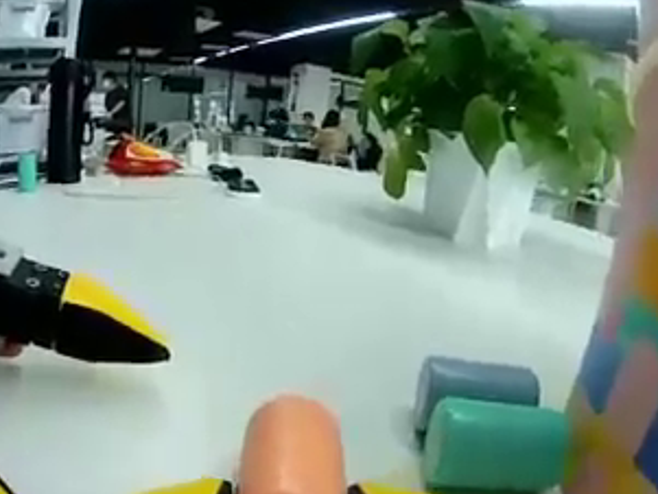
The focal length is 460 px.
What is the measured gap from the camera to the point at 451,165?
538 millimetres

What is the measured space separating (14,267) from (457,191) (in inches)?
19.29

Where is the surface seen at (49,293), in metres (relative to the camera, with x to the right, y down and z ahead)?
(-0.100, 0.016, 0.142)

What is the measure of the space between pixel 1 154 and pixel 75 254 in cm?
210.9

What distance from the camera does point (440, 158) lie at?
1.818 ft

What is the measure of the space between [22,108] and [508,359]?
2365 millimetres

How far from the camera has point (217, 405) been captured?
168 millimetres

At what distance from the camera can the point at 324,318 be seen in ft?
0.882

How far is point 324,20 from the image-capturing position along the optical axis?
205.82 inches

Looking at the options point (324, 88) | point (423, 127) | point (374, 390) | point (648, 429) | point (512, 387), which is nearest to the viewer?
point (648, 429)

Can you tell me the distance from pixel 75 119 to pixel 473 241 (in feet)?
2.164

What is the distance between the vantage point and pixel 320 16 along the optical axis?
17.027 ft

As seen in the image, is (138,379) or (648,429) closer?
(648,429)

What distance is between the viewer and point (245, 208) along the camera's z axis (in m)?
0.579

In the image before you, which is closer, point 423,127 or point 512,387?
point 512,387

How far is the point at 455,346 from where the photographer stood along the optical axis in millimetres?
250

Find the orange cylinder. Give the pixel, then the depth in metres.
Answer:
(294, 477), 0.098 metres

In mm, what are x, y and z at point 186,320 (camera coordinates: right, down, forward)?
(-77, 40, 241)
